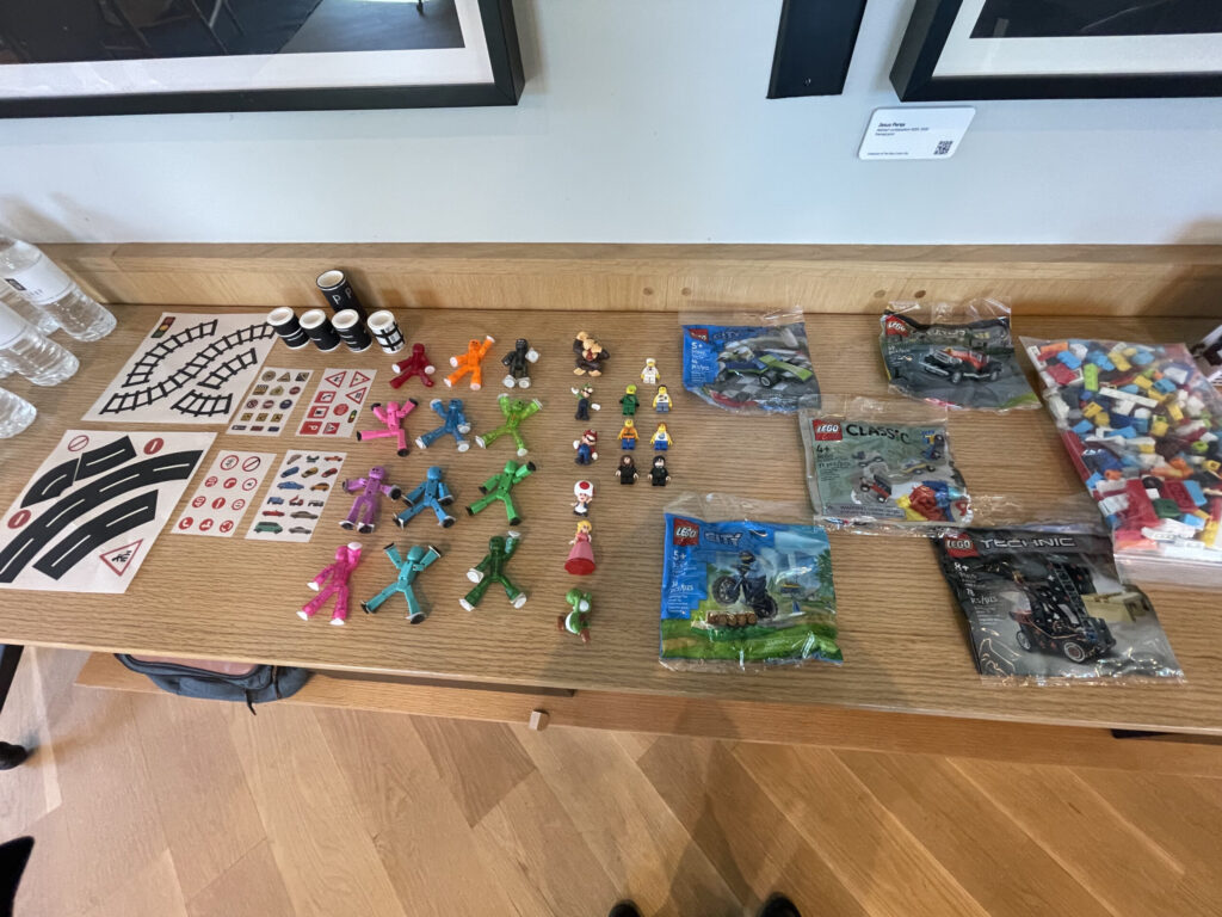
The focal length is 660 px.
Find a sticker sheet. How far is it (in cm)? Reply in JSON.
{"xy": [187, 370], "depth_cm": 72.8}
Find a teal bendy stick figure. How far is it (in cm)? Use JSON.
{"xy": [405, 578], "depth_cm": 56.3}
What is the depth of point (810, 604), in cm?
54.2
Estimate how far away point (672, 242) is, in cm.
70.0
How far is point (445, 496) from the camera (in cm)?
61.1
